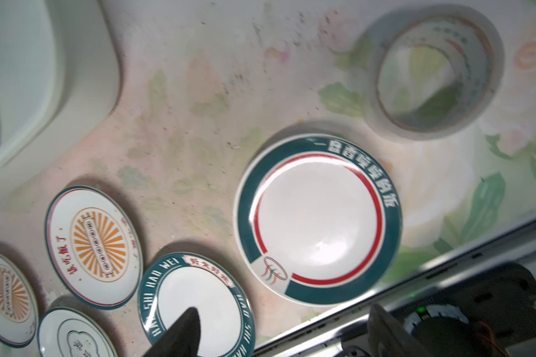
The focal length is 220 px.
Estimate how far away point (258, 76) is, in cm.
24.0
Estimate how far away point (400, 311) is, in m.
0.24
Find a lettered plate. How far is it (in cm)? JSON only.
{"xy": [317, 211], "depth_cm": 24.7}
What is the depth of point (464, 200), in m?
0.21
